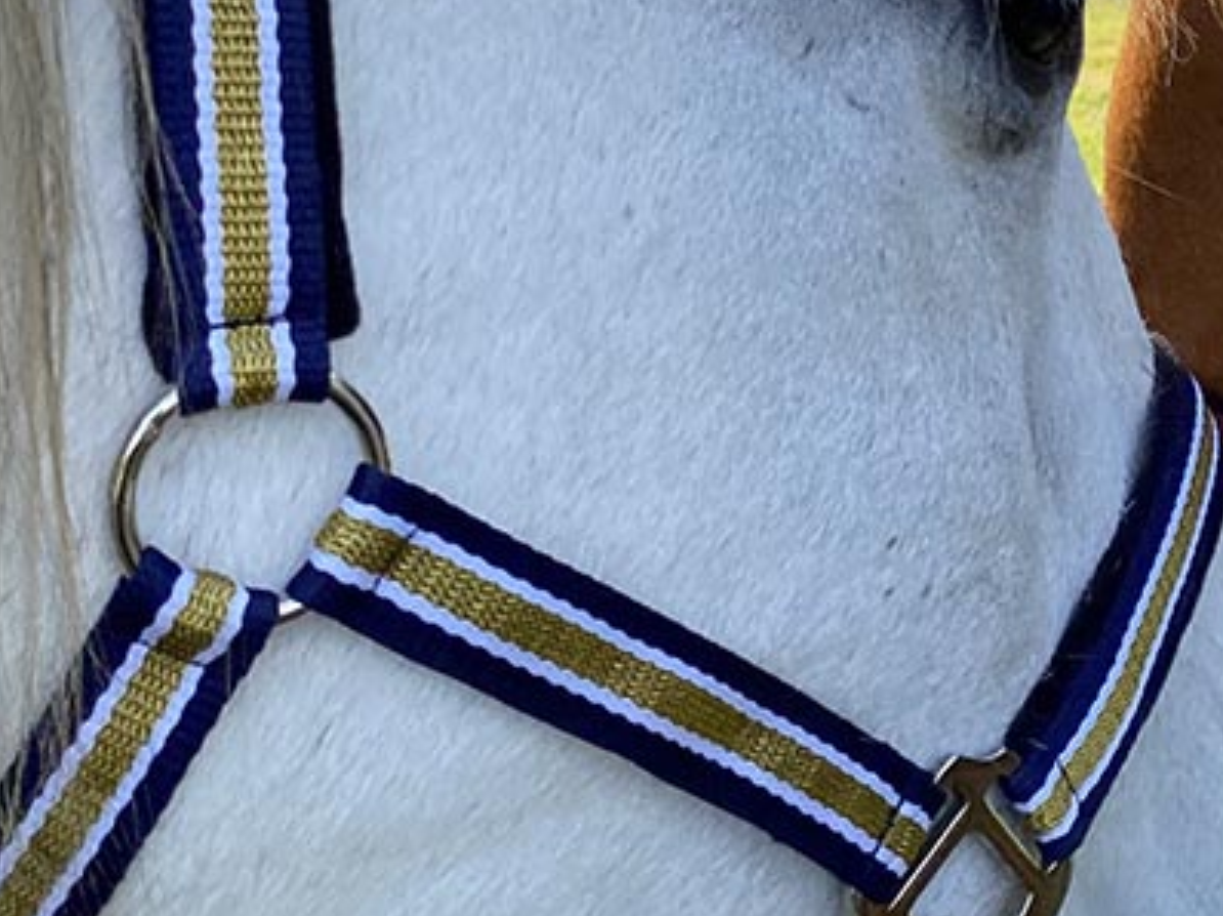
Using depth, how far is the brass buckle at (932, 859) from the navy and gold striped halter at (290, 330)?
~7.2 inches
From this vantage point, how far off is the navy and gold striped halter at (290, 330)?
Its depth is about 23.8 inches.
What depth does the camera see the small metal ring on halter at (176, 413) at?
It's 23.7 inches away.
